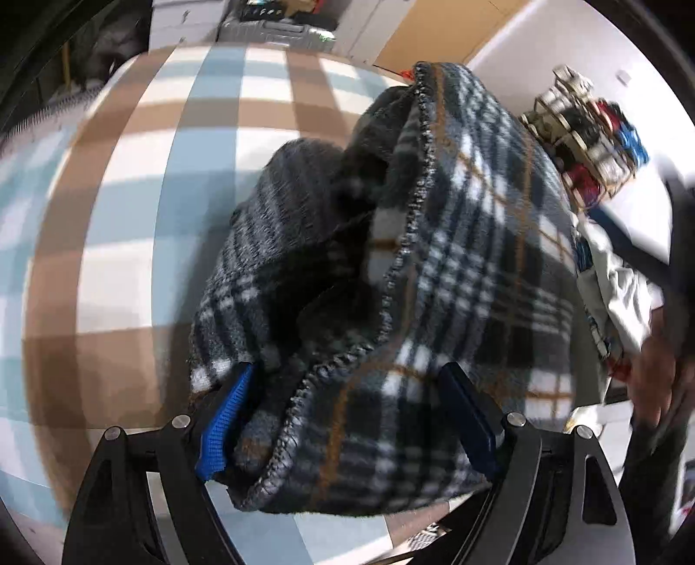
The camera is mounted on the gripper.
The range from the camera to the point at <193, 114> is 159 mm.
The distance from the camera to the point at <253, 105> minus the distance to the point at <279, 505> comes out to 121 mm.
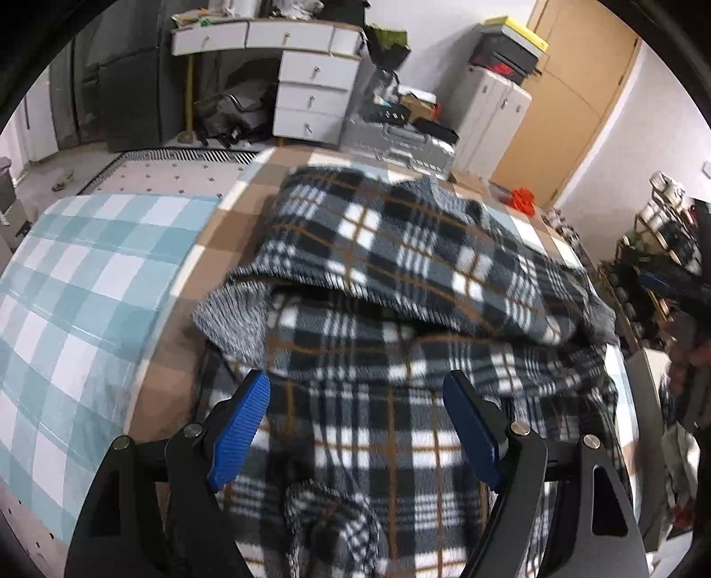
The range from the camera to the point at <376, 518> is 120 mm.
The distance from the camera to the point at <432, 343> minus the distance to the point at <233, 422> comes out to 100 mm.
